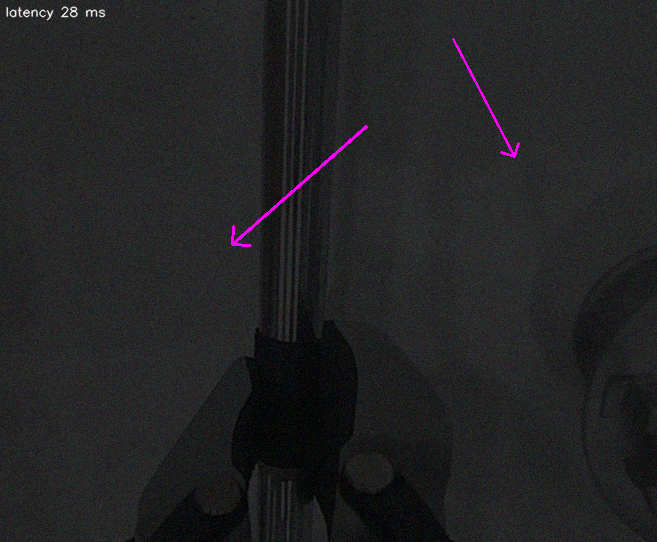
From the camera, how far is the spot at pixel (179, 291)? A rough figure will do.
16 centimeters

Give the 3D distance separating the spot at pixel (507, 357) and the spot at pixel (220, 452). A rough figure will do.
8 centimeters

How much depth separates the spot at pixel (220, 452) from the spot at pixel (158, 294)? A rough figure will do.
8 centimeters

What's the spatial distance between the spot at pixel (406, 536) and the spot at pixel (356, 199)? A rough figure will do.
9 centimeters

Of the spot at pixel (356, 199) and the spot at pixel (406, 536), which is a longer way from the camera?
the spot at pixel (356, 199)

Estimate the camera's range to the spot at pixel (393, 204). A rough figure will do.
14 centimeters

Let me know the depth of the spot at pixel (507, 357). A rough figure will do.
14 centimeters

